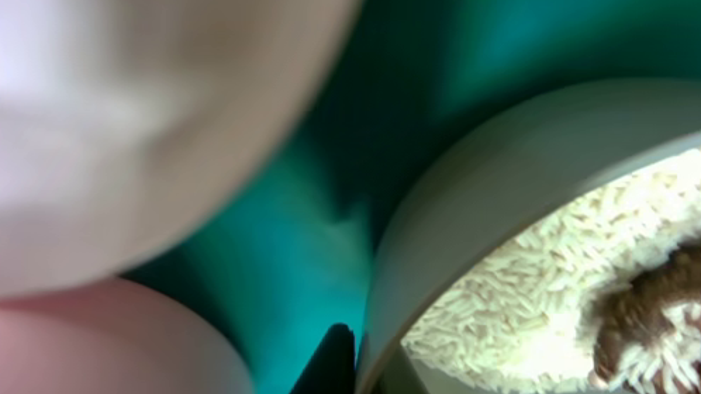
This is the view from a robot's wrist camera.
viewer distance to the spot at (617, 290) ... 4.3 inches
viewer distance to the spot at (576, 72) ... 3.5 inches
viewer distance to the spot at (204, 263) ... 4.6 inches
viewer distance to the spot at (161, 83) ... 3.5 inches
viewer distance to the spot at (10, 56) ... 3.4 inches
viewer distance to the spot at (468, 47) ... 3.4 inches
